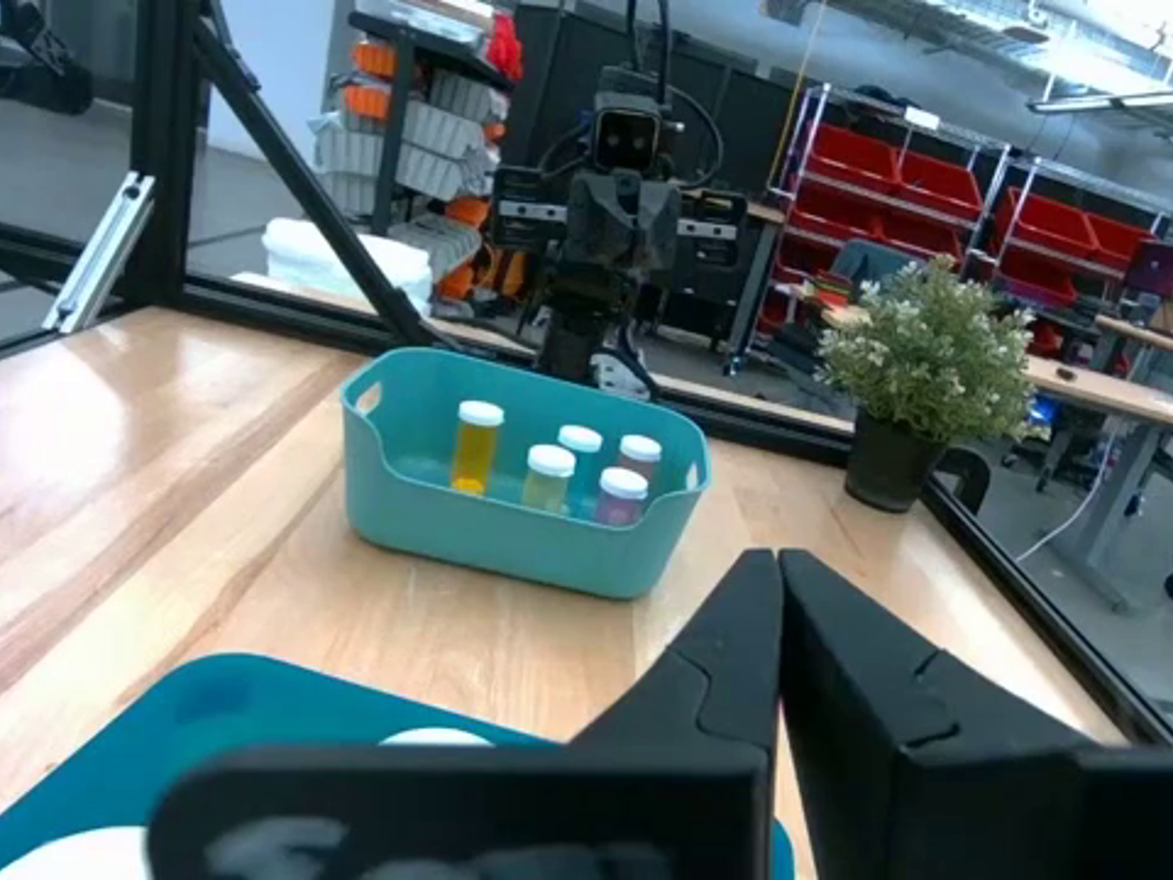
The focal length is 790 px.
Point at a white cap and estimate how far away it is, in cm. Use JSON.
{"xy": [482, 414], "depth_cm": 47.8}
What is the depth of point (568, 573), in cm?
42.8
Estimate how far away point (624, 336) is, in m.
0.77
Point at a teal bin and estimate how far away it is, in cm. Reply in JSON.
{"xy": [416, 517], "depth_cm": 41.0}
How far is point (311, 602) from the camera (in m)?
0.37
